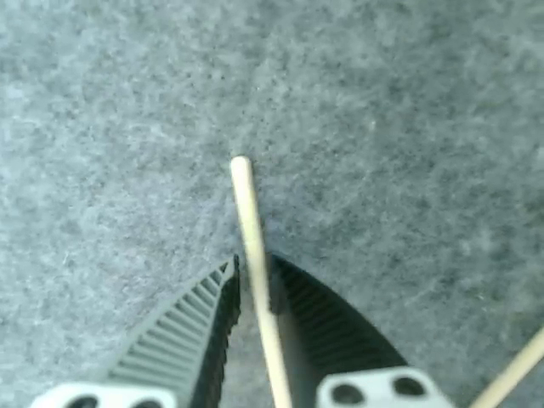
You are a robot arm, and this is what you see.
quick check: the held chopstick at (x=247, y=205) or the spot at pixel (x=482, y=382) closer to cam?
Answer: held chopstick at (x=247, y=205)
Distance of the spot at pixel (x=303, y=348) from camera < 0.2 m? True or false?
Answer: true
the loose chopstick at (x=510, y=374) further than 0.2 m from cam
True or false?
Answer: false
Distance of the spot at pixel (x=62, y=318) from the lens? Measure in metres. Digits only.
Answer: 0.13
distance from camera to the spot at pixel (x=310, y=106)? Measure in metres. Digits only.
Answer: 0.11
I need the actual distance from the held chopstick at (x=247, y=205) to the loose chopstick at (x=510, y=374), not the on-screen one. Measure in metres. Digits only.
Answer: 0.11
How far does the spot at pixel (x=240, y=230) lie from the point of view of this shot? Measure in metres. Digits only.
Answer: 0.12
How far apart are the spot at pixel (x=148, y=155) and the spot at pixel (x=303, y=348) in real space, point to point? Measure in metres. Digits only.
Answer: 0.07
